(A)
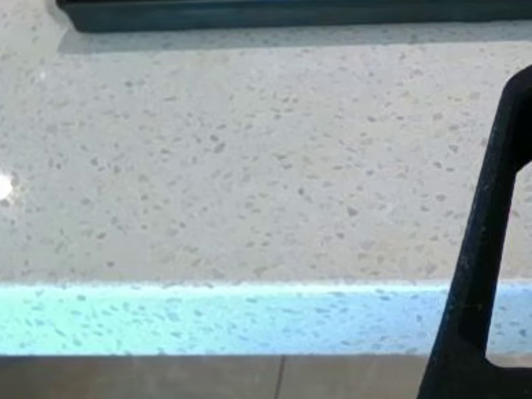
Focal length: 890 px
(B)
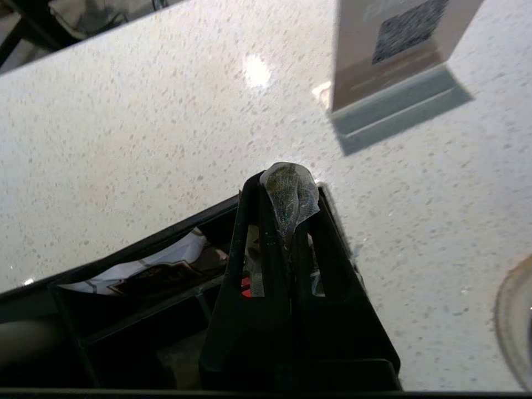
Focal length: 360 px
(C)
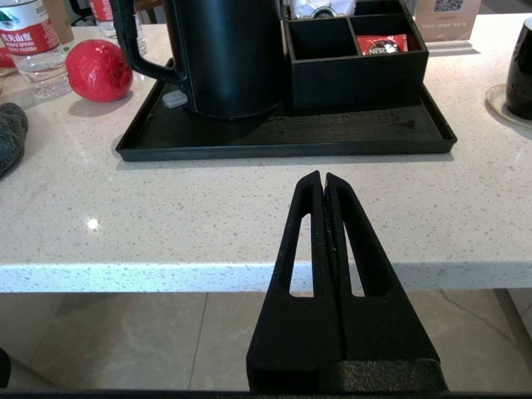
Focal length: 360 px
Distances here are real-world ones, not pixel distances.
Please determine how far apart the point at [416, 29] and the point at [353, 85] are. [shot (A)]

about 4.3cm

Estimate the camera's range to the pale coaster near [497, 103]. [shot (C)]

about 43.6cm

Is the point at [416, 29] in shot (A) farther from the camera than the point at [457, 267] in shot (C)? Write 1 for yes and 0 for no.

1

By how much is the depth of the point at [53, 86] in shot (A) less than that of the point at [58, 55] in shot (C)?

10.7cm

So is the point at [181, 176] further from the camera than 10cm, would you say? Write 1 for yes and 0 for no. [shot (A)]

1

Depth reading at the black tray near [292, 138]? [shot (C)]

about 41.0cm

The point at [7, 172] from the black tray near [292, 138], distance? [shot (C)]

about 31.0cm

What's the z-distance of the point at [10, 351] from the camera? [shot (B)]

about 18.6cm

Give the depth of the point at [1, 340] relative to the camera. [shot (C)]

about 117.5cm

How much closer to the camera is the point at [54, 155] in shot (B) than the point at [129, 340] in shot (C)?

83.3cm

